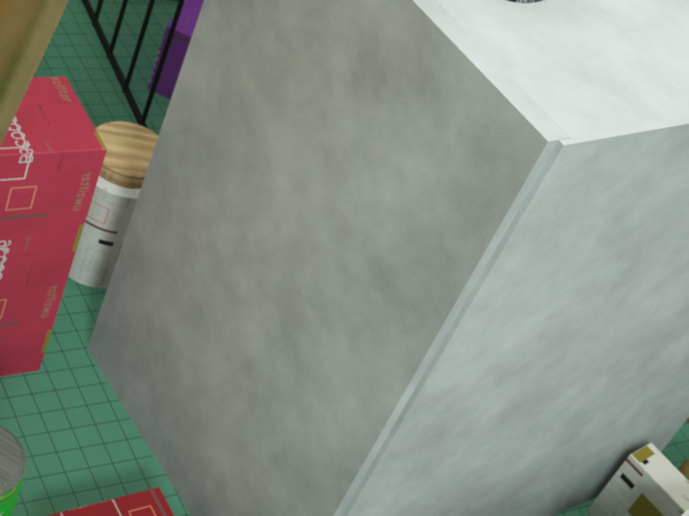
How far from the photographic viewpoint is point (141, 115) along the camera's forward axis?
119.4 cm

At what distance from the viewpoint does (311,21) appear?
713 millimetres

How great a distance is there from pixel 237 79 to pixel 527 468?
1.100ft

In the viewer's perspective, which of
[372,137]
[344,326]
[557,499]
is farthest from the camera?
[557,499]

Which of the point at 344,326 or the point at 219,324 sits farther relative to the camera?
the point at 219,324

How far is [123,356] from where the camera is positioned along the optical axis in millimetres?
937

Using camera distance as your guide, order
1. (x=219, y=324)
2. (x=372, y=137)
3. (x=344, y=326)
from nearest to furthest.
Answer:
(x=372, y=137), (x=344, y=326), (x=219, y=324)

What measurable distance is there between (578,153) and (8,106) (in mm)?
271

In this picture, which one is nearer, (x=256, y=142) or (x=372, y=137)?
(x=372, y=137)

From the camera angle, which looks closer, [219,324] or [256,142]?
[256,142]

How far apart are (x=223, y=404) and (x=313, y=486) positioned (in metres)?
0.094

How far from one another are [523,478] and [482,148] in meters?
0.353

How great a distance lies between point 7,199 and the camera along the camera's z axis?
0.808 meters

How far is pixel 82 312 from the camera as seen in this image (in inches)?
39.48

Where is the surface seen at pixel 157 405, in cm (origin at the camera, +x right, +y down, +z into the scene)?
(-12.8, 10.2, 91.2)

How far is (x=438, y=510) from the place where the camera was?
0.861 meters

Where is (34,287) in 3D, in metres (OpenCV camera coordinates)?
(-0.205, 0.020, 0.879)

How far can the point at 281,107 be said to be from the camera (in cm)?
74.6

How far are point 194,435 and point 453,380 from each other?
0.753 ft

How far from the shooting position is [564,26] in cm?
68.8

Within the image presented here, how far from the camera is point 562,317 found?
0.745m

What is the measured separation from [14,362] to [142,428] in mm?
100

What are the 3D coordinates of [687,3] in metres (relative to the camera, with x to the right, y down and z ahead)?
(0.197, -0.146, 0.764)
